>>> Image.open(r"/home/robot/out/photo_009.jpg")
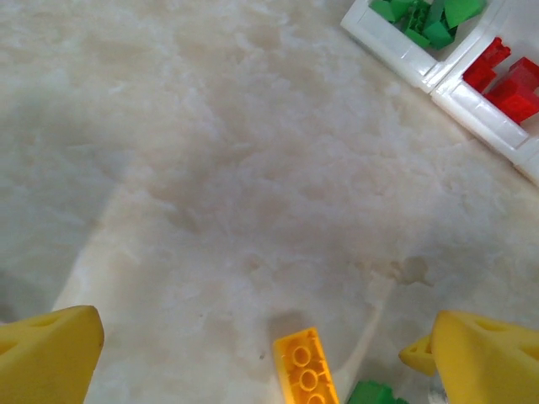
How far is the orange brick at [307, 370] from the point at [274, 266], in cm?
8.0 centimetres
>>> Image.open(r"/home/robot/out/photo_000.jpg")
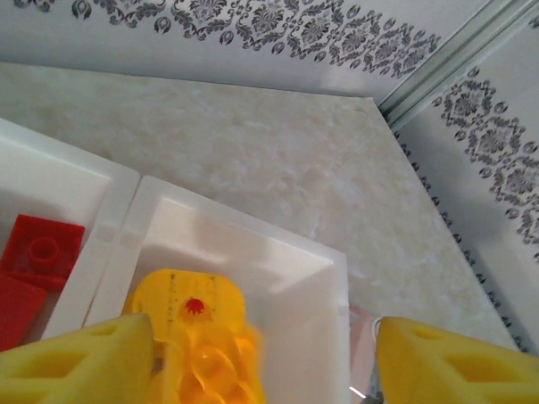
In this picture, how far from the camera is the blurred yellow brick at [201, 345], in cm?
16.9 centimetres
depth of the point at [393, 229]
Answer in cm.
37.2 centimetres
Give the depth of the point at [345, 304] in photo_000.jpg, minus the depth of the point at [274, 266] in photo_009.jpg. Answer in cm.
-8.2 centimetres
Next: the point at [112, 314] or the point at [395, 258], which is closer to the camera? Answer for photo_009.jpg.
the point at [112, 314]
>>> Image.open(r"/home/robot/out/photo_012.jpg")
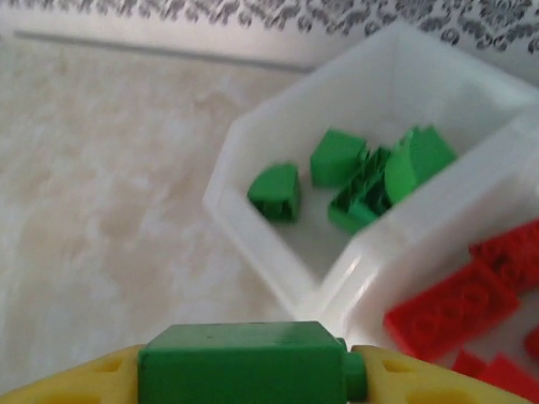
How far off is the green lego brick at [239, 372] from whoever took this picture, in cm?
7.6 centimetres
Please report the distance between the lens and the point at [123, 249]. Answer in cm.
32.1 centimetres
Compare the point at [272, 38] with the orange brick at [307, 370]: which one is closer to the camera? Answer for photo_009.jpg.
the orange brick at [307, 370]
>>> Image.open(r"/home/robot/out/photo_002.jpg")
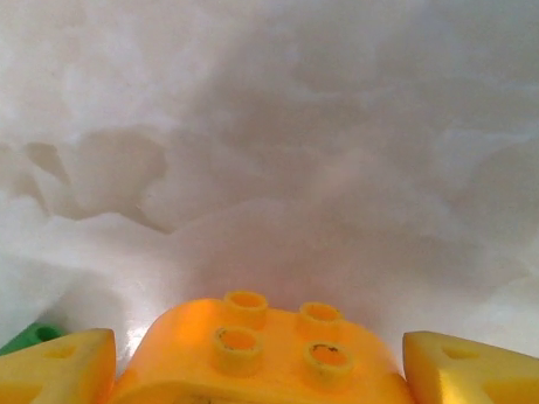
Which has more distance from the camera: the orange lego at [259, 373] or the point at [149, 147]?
the point at [149, 147]
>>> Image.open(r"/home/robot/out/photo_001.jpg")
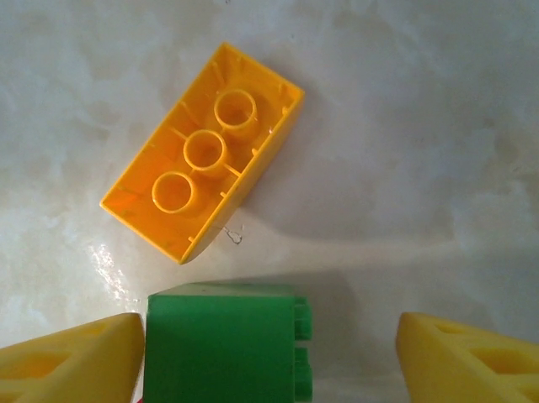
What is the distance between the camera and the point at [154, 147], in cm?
10.1 centimetres
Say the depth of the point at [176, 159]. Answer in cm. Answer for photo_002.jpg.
12.1 centimetres
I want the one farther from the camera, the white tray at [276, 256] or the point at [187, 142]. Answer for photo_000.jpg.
the point at [187, 142]
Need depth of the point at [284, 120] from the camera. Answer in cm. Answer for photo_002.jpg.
11.8 centimetres
